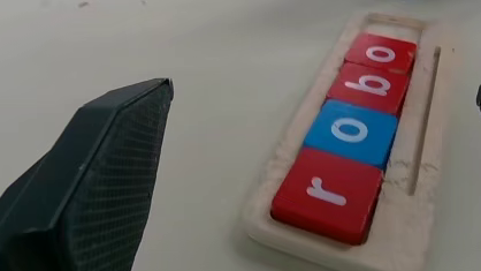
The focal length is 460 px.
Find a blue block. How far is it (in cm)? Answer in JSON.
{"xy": [349, 130], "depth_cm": 20.3}
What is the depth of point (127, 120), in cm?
7.6
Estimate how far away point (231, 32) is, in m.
0.30
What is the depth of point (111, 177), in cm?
6.9
